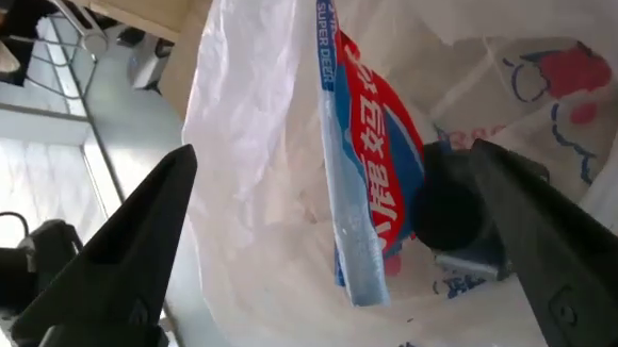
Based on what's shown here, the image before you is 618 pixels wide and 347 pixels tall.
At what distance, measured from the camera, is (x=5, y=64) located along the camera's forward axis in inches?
90.39

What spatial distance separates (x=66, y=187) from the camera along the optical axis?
2.506 m

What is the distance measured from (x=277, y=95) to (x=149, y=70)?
67.09 inches

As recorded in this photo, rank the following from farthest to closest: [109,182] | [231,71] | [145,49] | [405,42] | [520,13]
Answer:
1. [109,182]
2. [145,49]
3. [405,42]
4. [520,13]
5. [231,71]

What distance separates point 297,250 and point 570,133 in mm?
212

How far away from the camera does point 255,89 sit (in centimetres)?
13.9

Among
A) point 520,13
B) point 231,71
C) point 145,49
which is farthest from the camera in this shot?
point 145,49

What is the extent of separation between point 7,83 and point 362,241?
10.591ft

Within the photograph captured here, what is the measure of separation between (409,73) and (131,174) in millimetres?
2229

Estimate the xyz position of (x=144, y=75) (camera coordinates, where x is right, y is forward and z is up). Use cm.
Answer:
(-78.3, 163.3, 47.0)

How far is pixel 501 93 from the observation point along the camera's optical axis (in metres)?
0.242

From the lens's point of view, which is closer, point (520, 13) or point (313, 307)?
point (520, 13)

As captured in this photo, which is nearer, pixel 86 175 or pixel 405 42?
pixel 405 42

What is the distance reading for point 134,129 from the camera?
2.179m

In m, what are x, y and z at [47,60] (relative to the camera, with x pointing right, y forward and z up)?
(-2.225, 2.894, 0.967)

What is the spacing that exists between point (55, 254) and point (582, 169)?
527 mm

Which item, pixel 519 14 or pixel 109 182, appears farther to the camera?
pixel 109 182

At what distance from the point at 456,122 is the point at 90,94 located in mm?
3076

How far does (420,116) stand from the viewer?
27.7cm

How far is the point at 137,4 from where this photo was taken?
49.8 centimetres

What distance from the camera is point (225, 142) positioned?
0.171 m

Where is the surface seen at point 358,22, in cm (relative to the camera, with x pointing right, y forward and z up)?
(3.3, 23.4, 10.2)

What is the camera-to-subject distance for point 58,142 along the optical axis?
2.566m
